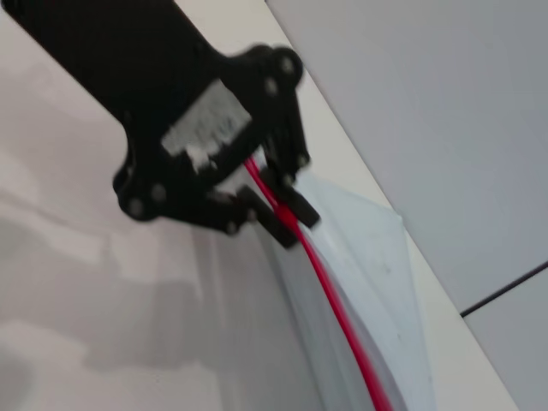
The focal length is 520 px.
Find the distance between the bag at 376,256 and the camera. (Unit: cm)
~39.2 centimeters
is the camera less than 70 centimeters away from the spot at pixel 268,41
yep
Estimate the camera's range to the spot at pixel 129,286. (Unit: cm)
~28.7 centimeters
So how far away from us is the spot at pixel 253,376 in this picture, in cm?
~29.1 centimeters
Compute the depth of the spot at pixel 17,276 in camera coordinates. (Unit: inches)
~10.3 inches
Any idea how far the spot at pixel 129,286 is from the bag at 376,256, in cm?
~18.8 centimeters
